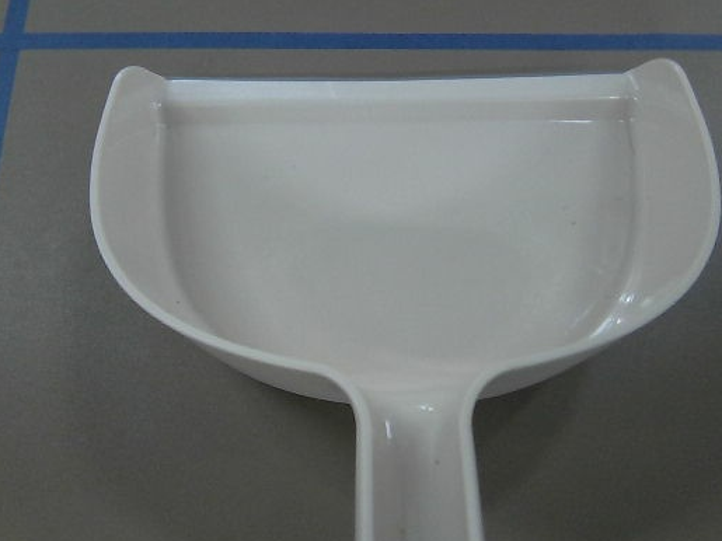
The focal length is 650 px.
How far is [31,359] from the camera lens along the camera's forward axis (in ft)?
0.861

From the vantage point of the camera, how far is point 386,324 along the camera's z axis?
252 millimetres

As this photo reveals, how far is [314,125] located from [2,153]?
143 mm

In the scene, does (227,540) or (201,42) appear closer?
(227,540)

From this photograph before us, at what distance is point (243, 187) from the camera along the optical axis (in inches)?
10.61

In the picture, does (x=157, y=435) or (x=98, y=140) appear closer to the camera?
(x=98, y=140)

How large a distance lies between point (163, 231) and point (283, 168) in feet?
0.186

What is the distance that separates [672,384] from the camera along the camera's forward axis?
0.264 meters

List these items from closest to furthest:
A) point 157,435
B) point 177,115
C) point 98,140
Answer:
point 98,140, point 157,435, point 177,115

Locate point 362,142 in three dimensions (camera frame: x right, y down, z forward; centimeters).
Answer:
(0.1, -5.4, 27.7)

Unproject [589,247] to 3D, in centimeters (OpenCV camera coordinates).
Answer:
(9.0, -0.9, 25.5)

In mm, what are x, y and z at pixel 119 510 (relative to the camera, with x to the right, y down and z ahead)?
(-90, 90, 242)

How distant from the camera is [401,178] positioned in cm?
27.3

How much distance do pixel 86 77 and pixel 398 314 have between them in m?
0.190

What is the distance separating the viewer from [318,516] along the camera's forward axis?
241 millimetres

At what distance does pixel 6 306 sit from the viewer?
0.889ft

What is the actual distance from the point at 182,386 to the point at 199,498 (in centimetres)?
4.4

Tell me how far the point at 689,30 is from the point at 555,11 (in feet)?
0.229

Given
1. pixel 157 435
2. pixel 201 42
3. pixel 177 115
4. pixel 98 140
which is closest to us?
pixel 98 140

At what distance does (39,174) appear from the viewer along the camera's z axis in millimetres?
294

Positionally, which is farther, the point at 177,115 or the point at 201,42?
the point at 201,42

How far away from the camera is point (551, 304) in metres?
0.250

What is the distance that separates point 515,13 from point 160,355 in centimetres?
24.3
